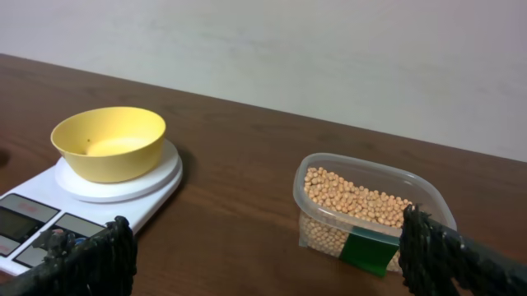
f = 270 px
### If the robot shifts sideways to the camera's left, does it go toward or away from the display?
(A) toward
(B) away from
(A) toward

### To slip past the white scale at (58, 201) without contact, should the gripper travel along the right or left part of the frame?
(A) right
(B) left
(A) right

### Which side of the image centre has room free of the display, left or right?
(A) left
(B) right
(B) right

